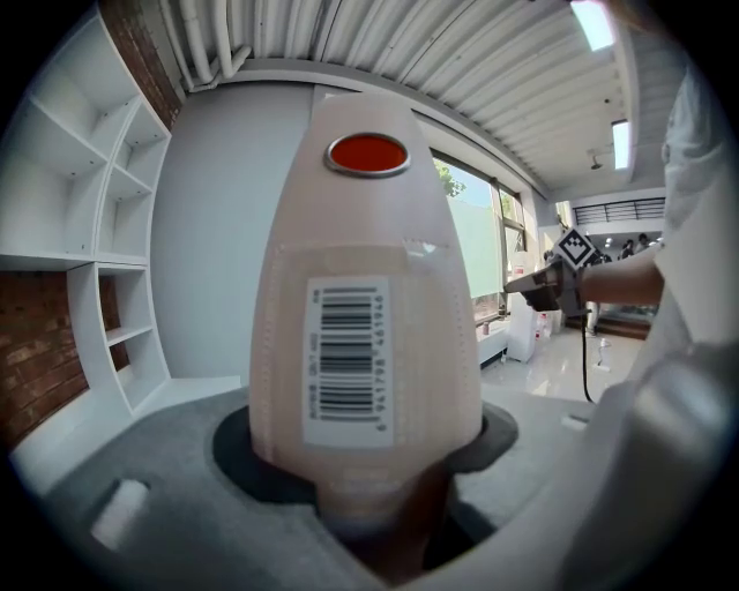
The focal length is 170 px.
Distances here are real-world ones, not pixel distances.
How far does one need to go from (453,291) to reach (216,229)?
1190 mm

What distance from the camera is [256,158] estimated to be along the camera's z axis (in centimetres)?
79.7

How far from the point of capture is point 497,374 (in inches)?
63.93

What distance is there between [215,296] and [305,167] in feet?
3.566

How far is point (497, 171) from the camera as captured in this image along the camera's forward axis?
6.548ft

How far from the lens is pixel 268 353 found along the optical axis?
0.197 ft

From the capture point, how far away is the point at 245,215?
81.9 centimetres

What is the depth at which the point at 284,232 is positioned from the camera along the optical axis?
0.077 meters

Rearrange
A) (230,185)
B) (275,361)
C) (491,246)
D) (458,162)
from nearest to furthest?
(275,361)
(230,185)
(458,162)
(491,246)

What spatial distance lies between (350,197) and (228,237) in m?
1.090

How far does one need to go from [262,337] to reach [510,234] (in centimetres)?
365.4

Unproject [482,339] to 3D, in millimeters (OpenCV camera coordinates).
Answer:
(1260, 531, 1729)

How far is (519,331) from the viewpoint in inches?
69.61

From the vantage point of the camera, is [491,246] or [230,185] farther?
[491,246]

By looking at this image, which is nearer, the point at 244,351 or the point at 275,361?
the point at 275,361

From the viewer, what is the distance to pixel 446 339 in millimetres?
63

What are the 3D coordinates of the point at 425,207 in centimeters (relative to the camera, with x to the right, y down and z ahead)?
(2.8, -4.3, 8.1)
